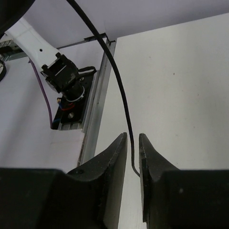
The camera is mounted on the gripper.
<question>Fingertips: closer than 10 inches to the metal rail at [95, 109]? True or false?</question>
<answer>False.</answer>
